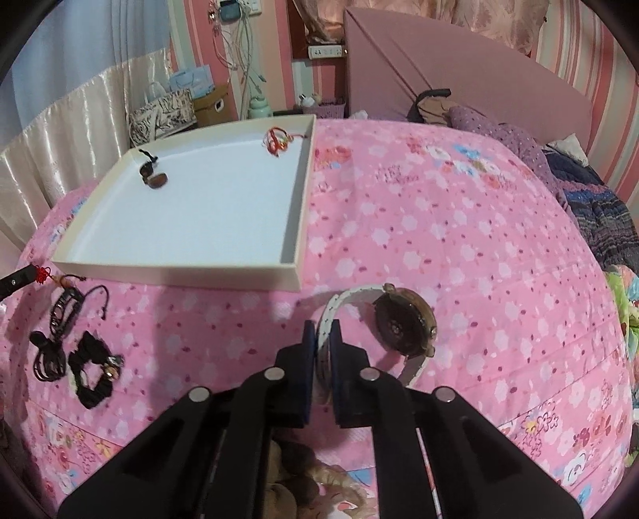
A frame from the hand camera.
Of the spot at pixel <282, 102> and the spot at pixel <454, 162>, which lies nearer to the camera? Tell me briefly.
The spot at pixel <454, 162>, I think.

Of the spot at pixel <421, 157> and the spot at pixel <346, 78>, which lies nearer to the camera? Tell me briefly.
The spot at pixel <421, 157>, I think.

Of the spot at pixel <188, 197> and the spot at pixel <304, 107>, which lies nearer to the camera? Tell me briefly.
The spot at pixel <188, 197>, I think.

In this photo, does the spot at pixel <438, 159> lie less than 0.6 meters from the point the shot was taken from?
Yes

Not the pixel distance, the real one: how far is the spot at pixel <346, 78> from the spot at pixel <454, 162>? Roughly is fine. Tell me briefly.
Around 0.88 meters.

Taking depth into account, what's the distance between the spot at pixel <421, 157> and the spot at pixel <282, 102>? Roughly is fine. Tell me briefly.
roughly 1.01 meters

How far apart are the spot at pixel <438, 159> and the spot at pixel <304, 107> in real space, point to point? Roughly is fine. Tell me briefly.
Best guess: 0.91 meters.

